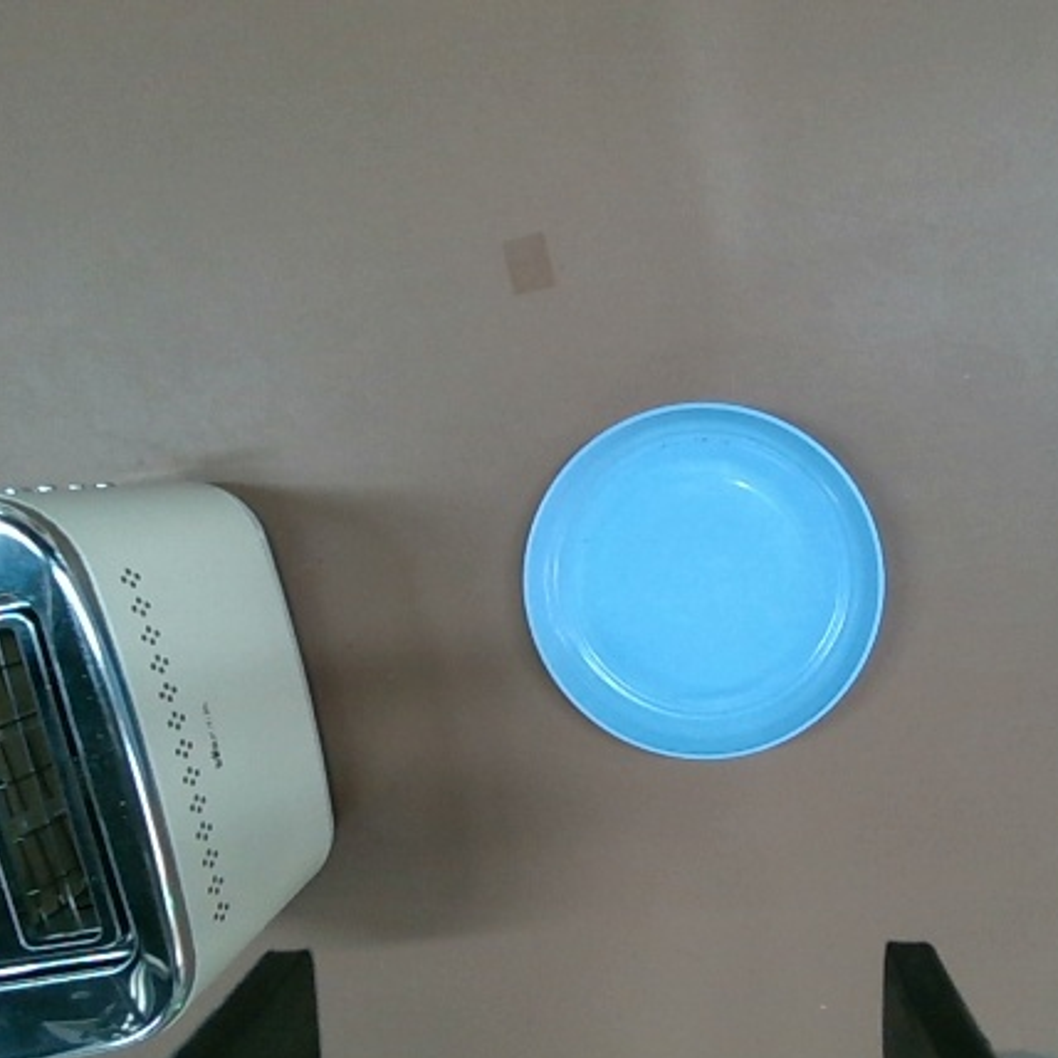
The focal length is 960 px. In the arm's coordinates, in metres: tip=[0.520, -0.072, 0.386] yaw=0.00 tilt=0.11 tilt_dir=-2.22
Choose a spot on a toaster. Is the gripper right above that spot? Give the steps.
Toaster: at (92, 641)
Where the gripper would land: (694, 594)
Gap right in the picture ≈ -0.239 m
Gap up in the picture ≈ 0.013 m, ignoring height (the point only appears below the landing spot because of the viewpoint)
Picture right, in the arm's axes = (cos(yaw), sin(yaw)) = (cos(0.00), sin(0.00)) = (1.000, 0.000)
Picture up, in the arm's axes = (-sin(yaw), cos(yaw)) = (0.000, 1.000)
Move = gap right * picture right + gap up * picture up = -0.239 * (1.000, 0.000) + 0.013 * (0.000, 1.000) = (-0.239, 0.013) m
New position = tip + move = (0.520, -0.072) + (-0.239, 0.013) = (0.281, -0.059) m
Length of the move = sqrt((-0.239)^2 + 0.013^2) = 0.239 m
Lined up (within 0.02 m)? 0.239 >= 0.02, so no
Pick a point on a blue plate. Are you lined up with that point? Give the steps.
Blue plate: at (705, 567)
Where the gripper would land: (694, 594)
Gap right in the picture ≈ 0.007 m
Gap up in the picture ≈ 0.015 m
Picture right, in the arm's axes = (cos(yaw), sin(yaw)) = (cos(0.00), sin(0.00)) = (1.000, 0.000)
Picture up, in the arm's axes = (-sin(yaw), cos(yaw)) = (0.000, 1.000)
Move = gap right * picture right + gap up * picture up = 0.007 * (1.000, 0.000) + 0.015 * (0.000, 1.000) = (0.007, 0.015) m
New position = tip + move = (0.520, -0.072) + (0.007, 0.015) = (0.527, -0.057) m
Length of the move = sqrt(0.007^2 + 0.015^2) = 0.017 m
Lined up (within 0.02 m)? 0.017 < 0.02, so yes
